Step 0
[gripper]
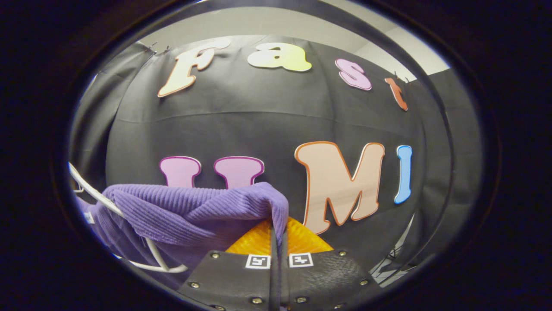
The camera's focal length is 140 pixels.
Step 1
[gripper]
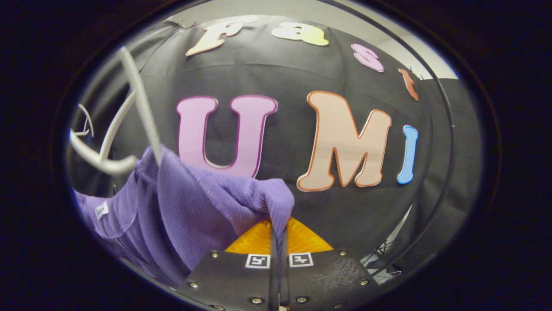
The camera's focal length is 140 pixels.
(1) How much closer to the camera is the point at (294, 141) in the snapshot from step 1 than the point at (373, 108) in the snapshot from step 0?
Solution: 7.9 cm
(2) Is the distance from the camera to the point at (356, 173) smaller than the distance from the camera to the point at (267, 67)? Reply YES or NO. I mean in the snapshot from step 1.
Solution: NO
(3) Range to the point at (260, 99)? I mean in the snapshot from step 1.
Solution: approx. 32.1 cm
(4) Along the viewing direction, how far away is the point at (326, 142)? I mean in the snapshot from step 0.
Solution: approx. 32.4 cm
